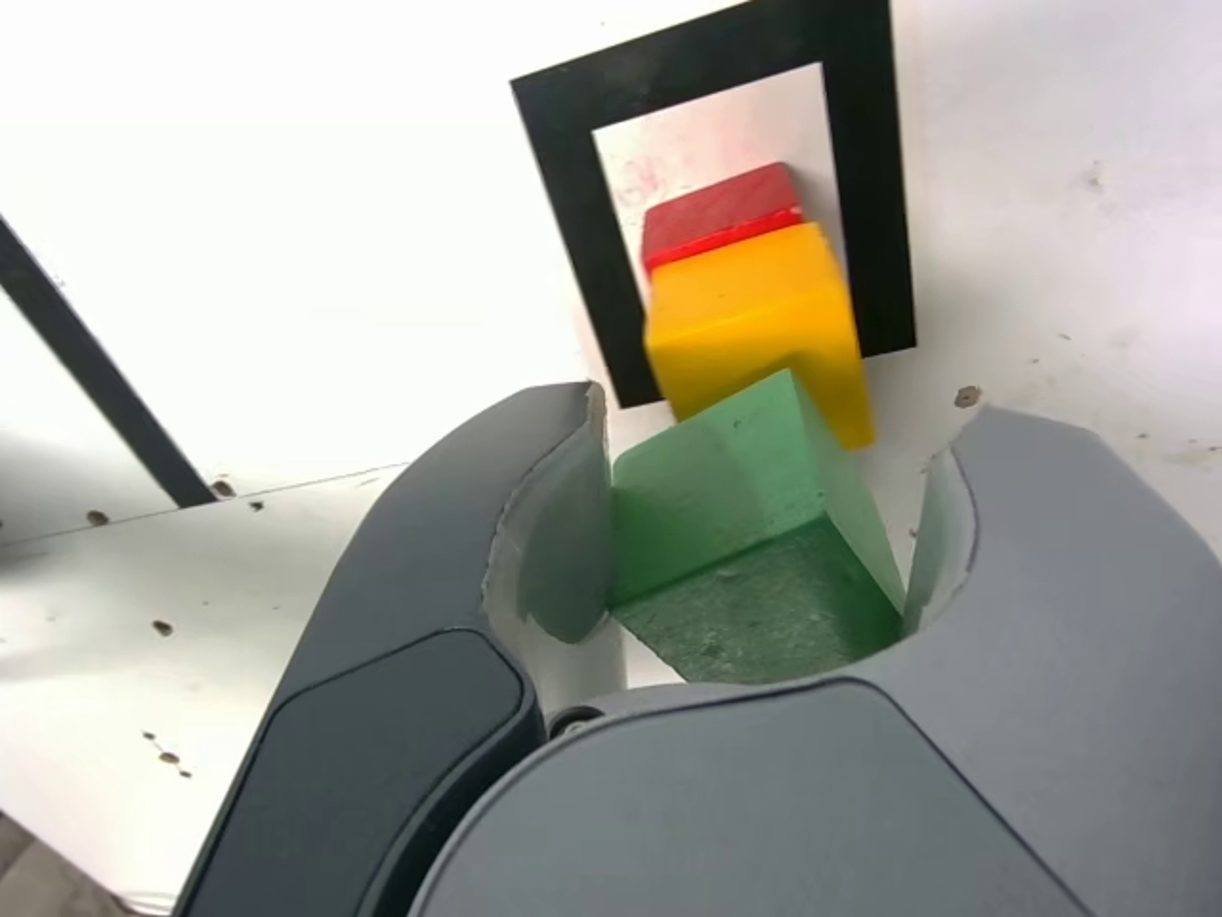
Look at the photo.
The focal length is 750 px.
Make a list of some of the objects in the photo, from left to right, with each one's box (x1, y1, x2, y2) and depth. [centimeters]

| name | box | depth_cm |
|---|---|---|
| red block | [642, 162, 804, 275] | 18.4 |
| yellow block | [645, 224, 873, 447] | 14.9 |

